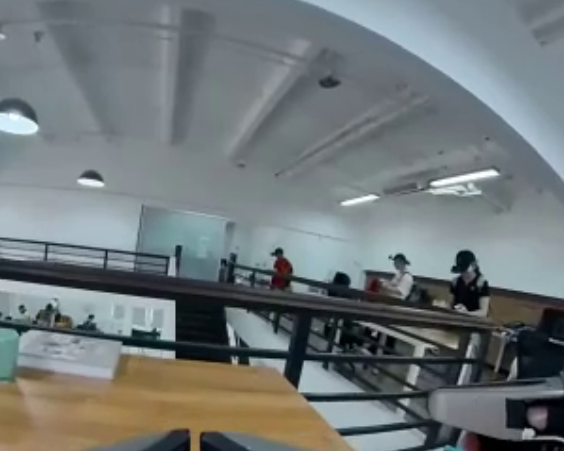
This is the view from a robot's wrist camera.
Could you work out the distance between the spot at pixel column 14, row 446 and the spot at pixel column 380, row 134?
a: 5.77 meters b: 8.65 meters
a
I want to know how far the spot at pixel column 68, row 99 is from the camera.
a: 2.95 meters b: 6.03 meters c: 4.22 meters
c
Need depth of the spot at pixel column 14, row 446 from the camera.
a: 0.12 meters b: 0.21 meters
b
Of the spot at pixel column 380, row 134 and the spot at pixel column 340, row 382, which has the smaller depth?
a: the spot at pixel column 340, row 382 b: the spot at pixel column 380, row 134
a
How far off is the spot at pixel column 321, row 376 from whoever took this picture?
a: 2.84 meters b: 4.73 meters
a
